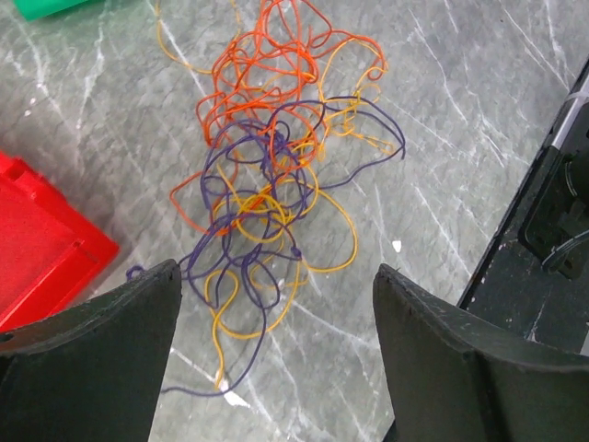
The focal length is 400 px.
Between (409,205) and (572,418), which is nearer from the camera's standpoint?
(572,418)

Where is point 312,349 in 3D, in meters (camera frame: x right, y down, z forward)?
(0.014, 0.098, 0.303)

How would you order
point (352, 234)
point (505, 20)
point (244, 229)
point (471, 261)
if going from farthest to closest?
point (505, 20)
point (471, 261)
point (352, 234)
point (244, 229)

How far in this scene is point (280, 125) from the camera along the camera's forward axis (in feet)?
1.111

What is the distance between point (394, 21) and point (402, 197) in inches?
7.21

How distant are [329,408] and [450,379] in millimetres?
245

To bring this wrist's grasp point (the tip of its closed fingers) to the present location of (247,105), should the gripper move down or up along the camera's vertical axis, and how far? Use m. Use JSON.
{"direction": "up", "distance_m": 0.115}

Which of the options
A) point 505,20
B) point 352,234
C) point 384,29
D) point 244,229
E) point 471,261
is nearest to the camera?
point 244,229

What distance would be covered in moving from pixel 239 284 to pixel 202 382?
0.073 meters

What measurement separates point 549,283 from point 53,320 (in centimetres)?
40.3

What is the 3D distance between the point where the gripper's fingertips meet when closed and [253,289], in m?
0.157

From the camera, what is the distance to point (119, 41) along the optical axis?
12.60 inches

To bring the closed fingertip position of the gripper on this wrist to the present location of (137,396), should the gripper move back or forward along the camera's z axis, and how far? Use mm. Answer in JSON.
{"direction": "back", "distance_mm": 43}

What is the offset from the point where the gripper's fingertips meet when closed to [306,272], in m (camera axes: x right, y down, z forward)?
(0.016, 0.022, 0.166)

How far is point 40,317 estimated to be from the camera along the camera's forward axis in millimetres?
233

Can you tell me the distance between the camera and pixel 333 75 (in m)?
0.363

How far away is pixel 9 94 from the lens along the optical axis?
0.952 feet

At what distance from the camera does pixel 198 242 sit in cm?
30.0

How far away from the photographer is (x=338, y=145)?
0.348 metres

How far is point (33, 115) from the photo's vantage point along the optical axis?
0.291 m

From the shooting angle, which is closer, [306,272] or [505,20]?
[306,272]

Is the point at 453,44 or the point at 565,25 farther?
the point at 565,25

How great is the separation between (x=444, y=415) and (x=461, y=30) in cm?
43.8

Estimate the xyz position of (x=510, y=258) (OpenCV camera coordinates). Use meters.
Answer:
(0.199, 0.034, 0.364)

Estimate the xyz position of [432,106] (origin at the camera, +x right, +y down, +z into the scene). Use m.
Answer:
(0.133, -0.110, 0.383)

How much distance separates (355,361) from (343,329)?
26mm

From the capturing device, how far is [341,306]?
12.45 inches
